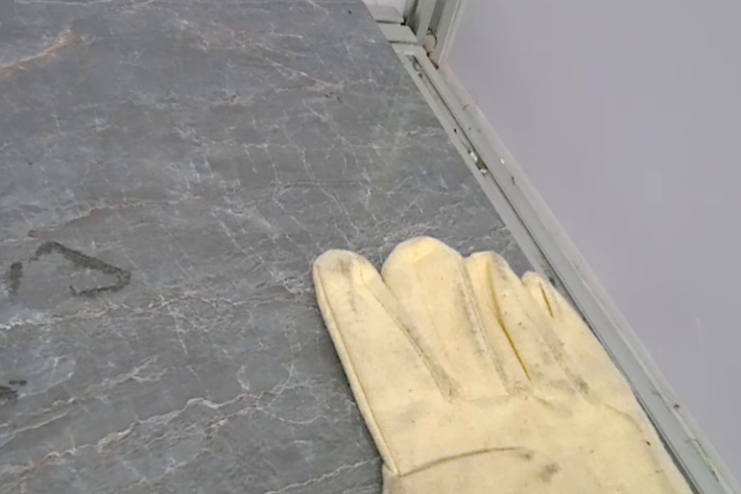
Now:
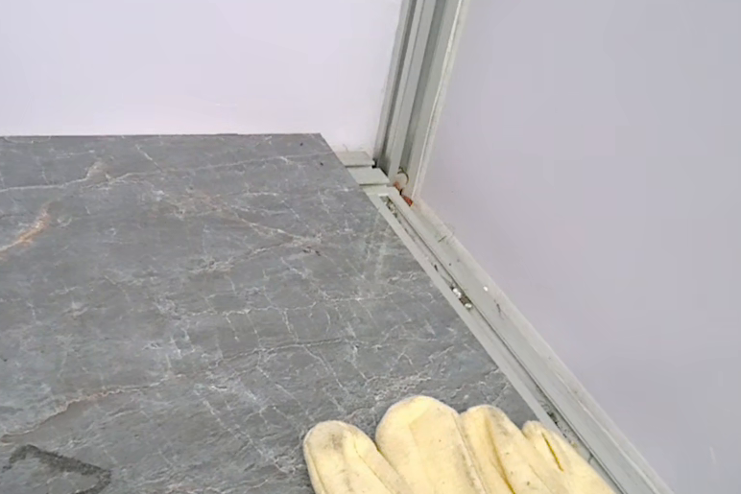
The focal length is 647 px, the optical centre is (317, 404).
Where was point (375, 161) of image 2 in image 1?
[405, 19]
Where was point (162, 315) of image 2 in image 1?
[183, 140]
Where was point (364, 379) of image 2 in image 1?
[374, 221]
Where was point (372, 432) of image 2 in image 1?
[379, 266]
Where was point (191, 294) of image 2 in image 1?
[212, 124]
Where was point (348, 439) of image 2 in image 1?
[356, 267]
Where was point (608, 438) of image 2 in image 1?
[602, 311]
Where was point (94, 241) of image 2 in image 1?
[118, 62]
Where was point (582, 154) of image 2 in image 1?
[615, 18]
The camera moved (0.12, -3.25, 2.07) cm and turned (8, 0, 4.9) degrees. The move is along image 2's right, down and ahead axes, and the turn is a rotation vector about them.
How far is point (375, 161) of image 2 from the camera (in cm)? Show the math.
In image 1: (405, 19)
Lens distortion: small, but non-square pixels can throw off triangulation
Depth ≈ 56.6 cm
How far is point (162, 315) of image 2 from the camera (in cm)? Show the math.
In image 1: (183, 140)
Lens distortion: small, but non-square pixels can throw off triangulation
Depth ≈ 34.3 cm
